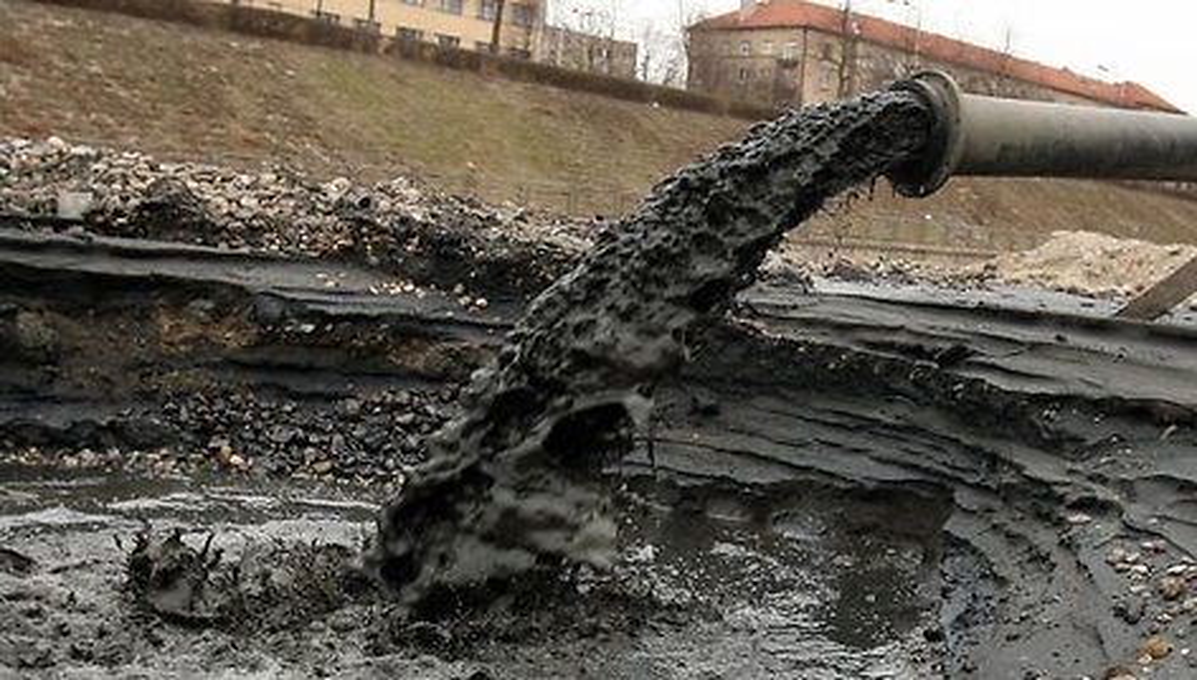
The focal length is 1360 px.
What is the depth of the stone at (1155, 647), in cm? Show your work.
Endpoints: (1138, 648), (1173, 648)
Physical size ≈ 12.8 cm
Size in pixels = 1173 − 1138 = 35 px
Distance = focal length × physical size / size in pixels = 1360 × 12.8 / 35 = 497.4 cm
